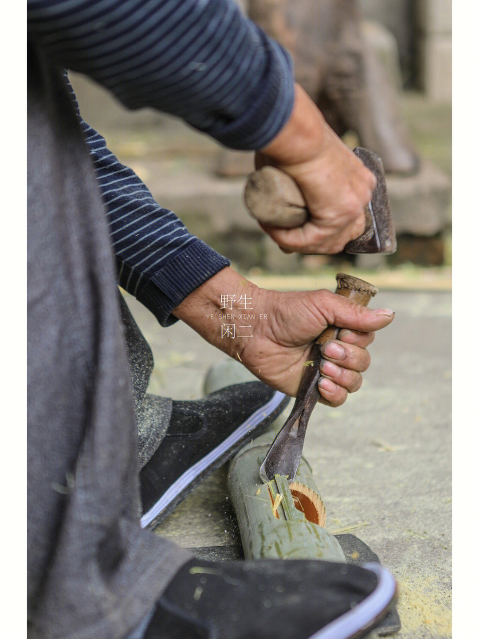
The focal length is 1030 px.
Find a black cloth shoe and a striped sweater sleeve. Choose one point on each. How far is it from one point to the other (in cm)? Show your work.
Black cloth shoe: at (204, 443), depth ≈ 116.9 cm
Striped sweater sleeve: at (149, 238), depth ≈ 108.0 cm
Difference across the image ≈ 23.2 cm
Depth difference = 116.9 − 108.0 = 8.9 cm
Total distance = √(difference across the image² + depth difference²) = √(23.2² + 8.9²) = 24.8 cm
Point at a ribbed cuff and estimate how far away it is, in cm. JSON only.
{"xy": [180, 280], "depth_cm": 108.8}
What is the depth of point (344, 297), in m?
1.077
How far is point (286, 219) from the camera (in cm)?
93.0
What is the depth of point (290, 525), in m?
0.999
